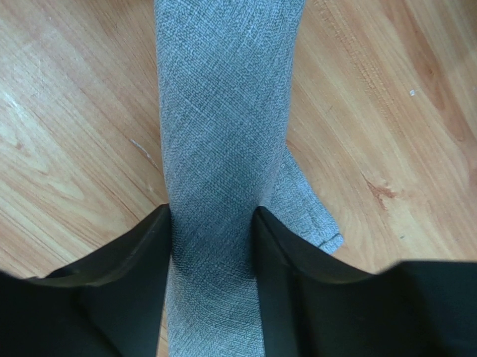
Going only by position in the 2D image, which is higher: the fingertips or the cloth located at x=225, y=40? The cloth located at x=225, y=40
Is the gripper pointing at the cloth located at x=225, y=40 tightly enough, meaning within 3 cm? No
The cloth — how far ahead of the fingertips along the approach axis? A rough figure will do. 3 cm
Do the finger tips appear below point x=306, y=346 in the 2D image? No
